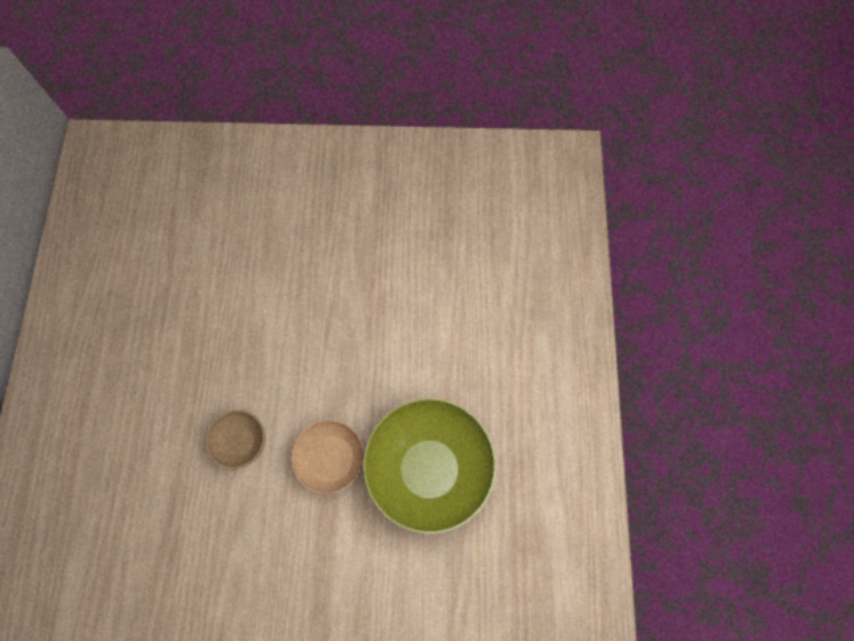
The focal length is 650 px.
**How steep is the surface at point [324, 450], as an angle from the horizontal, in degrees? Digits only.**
0

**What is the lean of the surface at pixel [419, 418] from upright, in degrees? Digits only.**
39

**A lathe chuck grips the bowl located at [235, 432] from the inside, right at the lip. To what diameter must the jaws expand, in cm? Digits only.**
8

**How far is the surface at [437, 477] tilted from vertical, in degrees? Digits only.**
90

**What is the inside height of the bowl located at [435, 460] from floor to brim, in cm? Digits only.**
7

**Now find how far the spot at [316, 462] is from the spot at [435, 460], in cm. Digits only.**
17

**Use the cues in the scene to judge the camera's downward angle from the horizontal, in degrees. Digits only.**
72

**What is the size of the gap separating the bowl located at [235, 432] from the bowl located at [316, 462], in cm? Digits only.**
4

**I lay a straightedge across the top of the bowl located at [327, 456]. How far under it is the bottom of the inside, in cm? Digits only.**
3

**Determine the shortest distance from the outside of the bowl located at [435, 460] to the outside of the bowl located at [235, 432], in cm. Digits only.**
16

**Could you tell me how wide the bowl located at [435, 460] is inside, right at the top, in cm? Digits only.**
17

